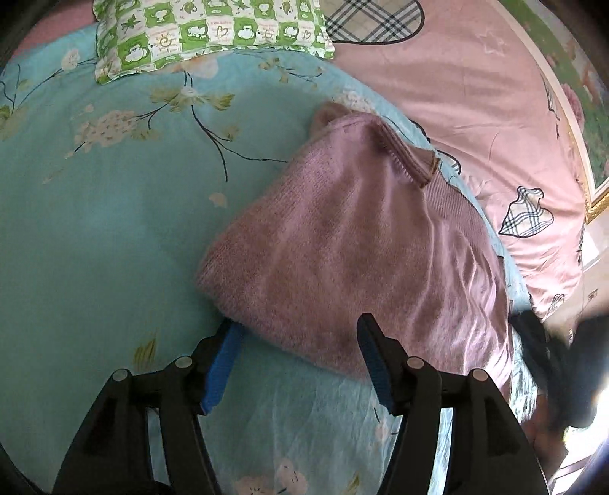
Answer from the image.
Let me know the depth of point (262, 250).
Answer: 11.1 centimeters
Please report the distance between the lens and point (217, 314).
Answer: 10.7 centimeters
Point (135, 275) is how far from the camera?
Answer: 9.2 centimeters
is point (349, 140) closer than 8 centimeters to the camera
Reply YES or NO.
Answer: NO
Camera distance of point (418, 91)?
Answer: 29.7 centimeters
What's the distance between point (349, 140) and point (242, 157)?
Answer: 9.3 centimeters
